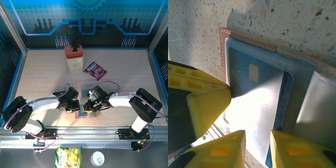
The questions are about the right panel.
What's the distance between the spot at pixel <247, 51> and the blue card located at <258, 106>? Approximately 3.7 cm
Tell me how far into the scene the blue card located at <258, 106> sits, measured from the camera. Approximately 9.4 cm
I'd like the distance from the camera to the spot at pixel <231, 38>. Approximately 10.7 cm
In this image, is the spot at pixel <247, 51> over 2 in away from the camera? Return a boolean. True
